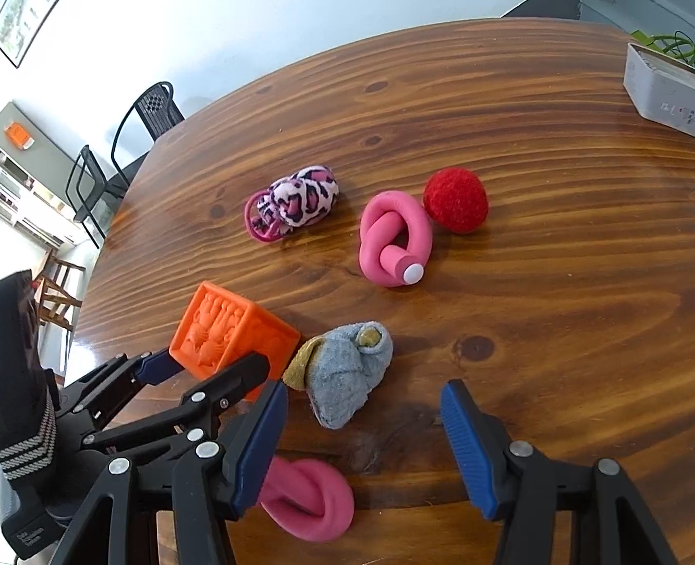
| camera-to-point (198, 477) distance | 0.06 metres |
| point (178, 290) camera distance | 0.28 metres |
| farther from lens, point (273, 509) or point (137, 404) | point (137, 404) |
